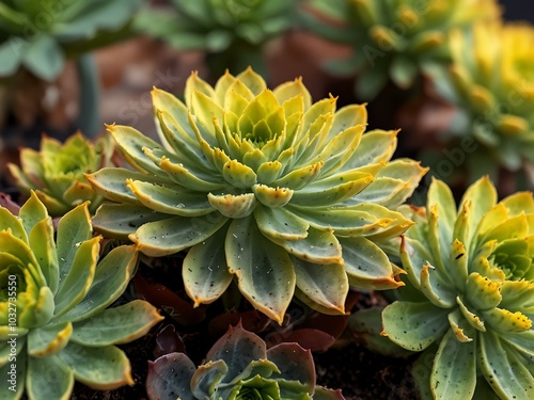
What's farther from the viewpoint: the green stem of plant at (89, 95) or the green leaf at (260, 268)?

the green stem of plant

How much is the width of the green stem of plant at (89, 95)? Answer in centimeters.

1.1cm

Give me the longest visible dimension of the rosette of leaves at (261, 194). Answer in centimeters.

11.7cm

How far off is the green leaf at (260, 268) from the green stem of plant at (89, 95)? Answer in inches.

11.8in

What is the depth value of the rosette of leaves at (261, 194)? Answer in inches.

15.1in

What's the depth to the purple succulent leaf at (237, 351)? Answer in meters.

0.388m

